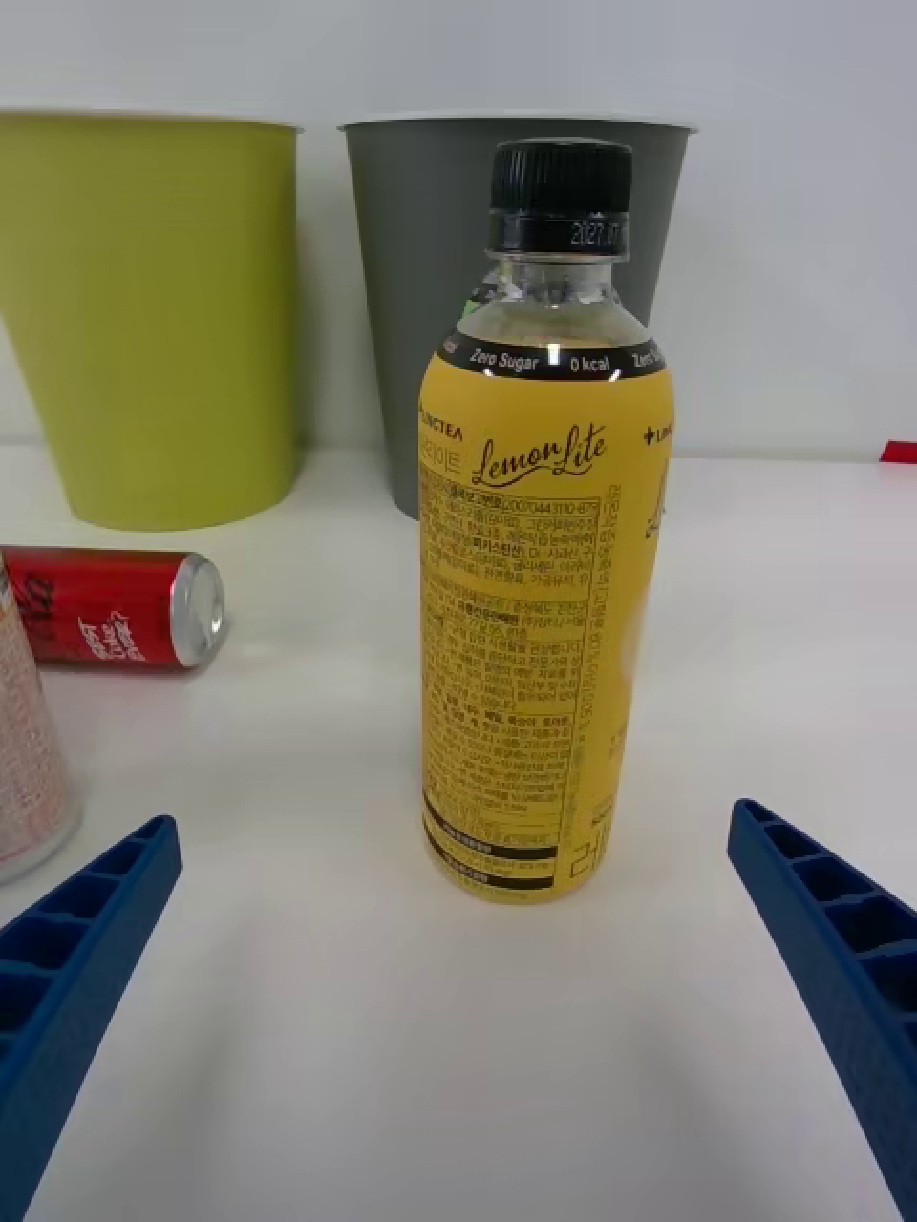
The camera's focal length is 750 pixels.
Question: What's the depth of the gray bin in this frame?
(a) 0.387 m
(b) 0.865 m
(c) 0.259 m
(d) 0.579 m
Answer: (a) 0.387 m

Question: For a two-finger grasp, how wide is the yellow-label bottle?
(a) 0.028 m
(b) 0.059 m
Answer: (b) 0.059 m

